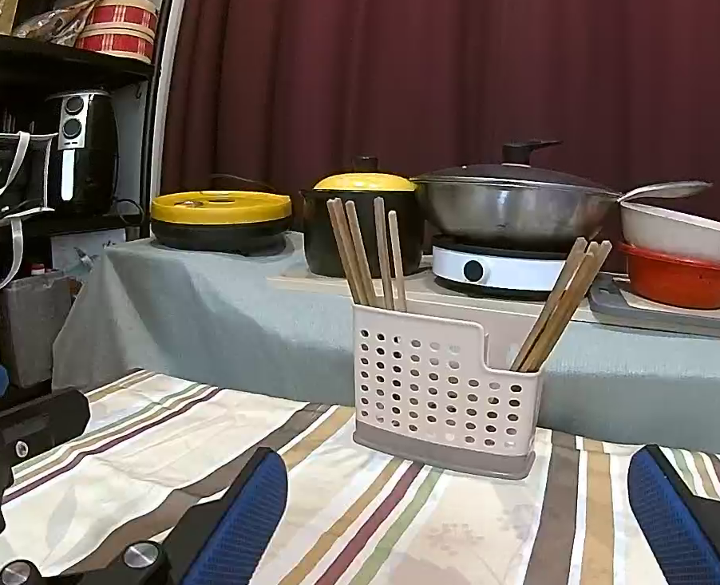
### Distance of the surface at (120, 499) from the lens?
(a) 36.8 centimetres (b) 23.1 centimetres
a

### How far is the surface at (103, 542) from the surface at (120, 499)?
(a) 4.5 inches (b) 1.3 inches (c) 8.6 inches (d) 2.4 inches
d

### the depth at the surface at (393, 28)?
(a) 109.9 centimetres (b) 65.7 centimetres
a

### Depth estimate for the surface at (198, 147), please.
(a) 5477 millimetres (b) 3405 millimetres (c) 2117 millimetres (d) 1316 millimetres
d

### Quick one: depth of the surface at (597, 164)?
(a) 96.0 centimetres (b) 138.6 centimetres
a

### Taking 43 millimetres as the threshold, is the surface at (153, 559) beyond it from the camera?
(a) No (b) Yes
b

